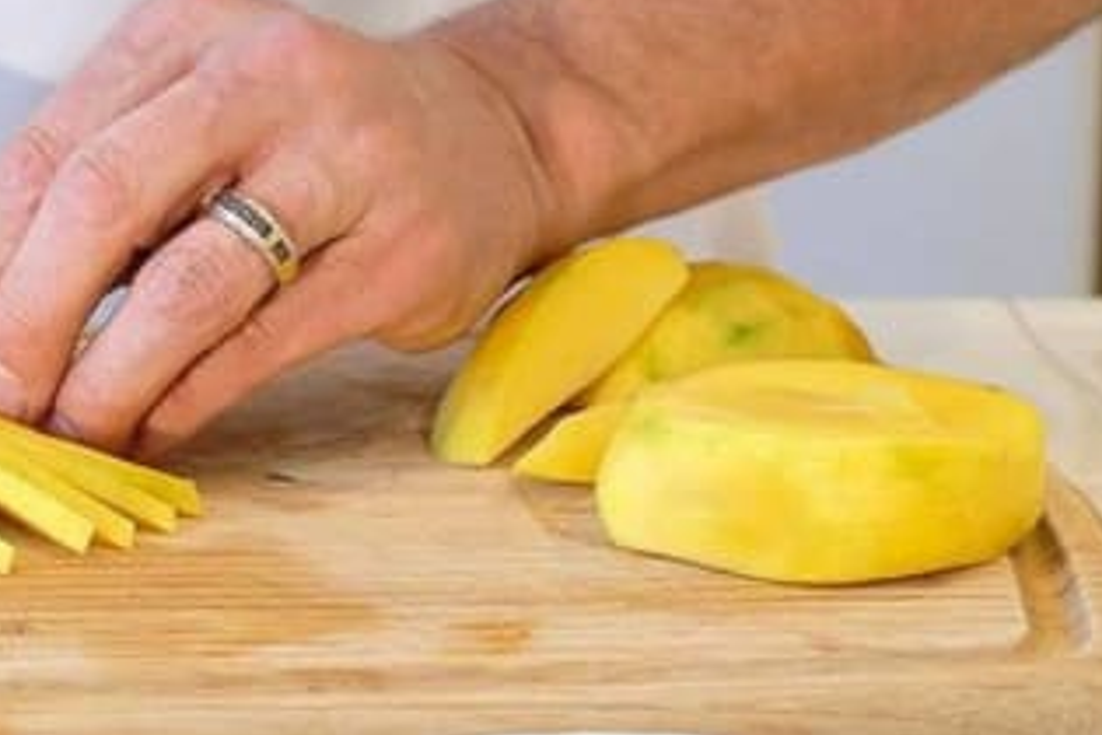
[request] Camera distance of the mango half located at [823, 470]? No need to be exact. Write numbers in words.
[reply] One hundred three centimetres.
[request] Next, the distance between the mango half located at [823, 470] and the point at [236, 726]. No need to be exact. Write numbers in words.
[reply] Thirteen centimetres.
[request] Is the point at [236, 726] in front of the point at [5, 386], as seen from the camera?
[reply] Yes.
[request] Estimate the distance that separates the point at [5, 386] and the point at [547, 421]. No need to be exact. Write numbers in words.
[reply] Twelve centimetres.
